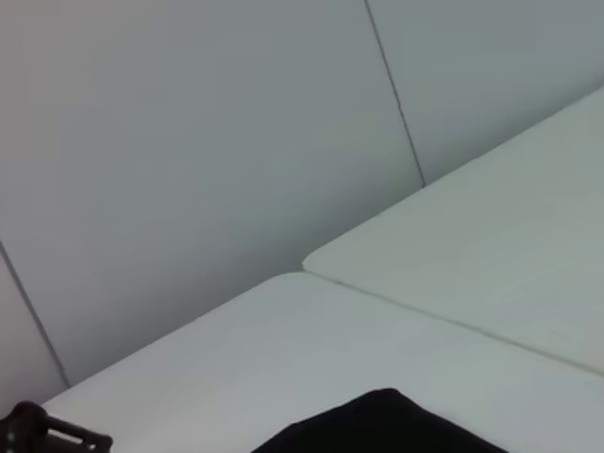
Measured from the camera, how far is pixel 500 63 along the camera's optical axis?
1.02 meters

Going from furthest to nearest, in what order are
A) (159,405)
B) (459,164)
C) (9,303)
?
(459,164), (9,303), (159,405)

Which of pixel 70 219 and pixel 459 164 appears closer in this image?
pixel 70 219

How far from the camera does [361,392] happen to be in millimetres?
656

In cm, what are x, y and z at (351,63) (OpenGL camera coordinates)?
(4.7, 15.6, -95.4)

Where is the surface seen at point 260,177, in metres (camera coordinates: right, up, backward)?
(-0.039, 0.046, -0.944)

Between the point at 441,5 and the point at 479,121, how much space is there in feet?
0.42

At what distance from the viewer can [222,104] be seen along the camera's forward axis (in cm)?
91.3

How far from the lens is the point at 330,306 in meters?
0.80

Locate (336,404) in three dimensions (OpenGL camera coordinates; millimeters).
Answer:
(23, -115, -655)

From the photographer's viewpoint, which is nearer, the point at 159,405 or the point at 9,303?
the point at 159,405

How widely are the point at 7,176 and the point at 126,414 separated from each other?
9.26 inches

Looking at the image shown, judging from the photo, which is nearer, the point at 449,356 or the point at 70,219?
the point at 449,356

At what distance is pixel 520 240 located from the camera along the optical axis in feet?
2.57

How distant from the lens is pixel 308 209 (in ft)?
3.19

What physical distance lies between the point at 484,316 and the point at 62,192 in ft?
1.27

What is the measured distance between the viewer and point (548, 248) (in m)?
0.75

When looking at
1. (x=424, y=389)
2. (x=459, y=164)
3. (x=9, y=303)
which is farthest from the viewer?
(x=459, y=164)

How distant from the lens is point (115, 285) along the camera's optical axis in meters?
0.91

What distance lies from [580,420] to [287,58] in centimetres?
49.4

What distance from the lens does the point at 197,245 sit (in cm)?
93.5

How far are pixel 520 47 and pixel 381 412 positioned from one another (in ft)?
1.76

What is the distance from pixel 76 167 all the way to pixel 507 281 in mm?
383
